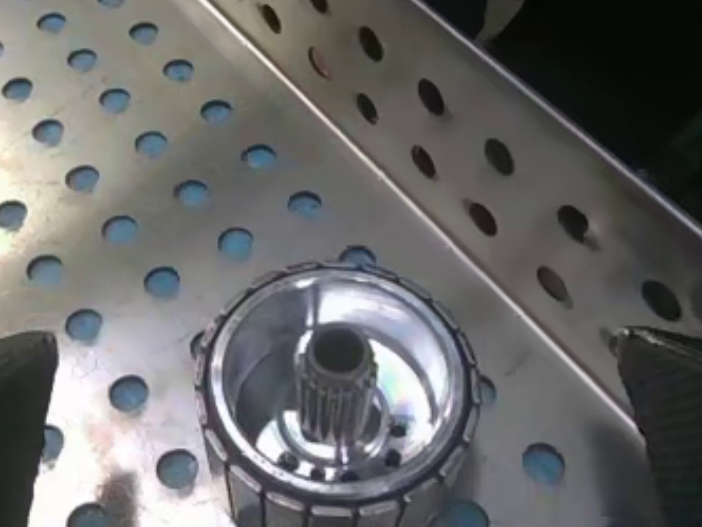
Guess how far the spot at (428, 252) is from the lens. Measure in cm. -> 15.0 cm from the camera.
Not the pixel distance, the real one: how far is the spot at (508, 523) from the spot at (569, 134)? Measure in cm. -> My estimate is 5.6 cm.
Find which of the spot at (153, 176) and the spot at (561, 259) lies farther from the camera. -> The spot at (153, 176) is the more distant one.
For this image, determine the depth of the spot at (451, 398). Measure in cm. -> About 10.9 cm from the camera.
